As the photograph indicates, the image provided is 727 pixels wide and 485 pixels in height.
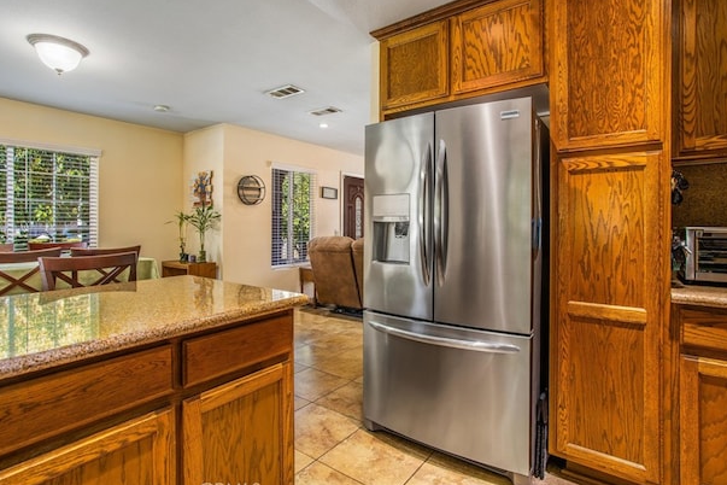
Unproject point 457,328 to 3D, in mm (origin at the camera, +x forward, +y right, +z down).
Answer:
(1849, 457, 420)

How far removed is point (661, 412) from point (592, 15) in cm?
175

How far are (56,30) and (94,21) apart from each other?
364 mm

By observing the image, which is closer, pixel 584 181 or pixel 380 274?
pixel 584 181

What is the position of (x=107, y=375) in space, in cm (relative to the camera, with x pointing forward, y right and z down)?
(93, -63, 33)

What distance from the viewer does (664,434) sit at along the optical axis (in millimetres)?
1596

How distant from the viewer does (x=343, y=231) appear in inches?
272

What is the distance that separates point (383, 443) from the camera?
2.13 metres

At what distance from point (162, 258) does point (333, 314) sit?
2539 millimetres

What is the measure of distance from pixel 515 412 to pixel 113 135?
528cm

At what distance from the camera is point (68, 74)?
10.7 feet

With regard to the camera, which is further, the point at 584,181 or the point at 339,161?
the point at 339,161

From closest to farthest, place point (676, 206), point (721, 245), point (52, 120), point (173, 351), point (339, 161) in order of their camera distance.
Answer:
point (173, 351) → point (721, 245) → point (676, 206) → point (52, 120) → point (339, 161)

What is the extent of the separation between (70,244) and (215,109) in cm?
212

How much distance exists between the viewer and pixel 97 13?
233 centimetres

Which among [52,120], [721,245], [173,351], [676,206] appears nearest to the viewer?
[173,351]

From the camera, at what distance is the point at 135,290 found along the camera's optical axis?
1.53 meters

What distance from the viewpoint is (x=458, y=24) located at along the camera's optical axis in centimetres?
211

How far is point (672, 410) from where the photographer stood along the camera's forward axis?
159 centimetres

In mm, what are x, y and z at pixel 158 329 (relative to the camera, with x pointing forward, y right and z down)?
(994, -545, 232)

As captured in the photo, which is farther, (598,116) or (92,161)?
(92,161)

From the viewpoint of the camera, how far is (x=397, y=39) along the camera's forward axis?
7.70 ft

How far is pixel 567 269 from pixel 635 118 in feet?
2.30
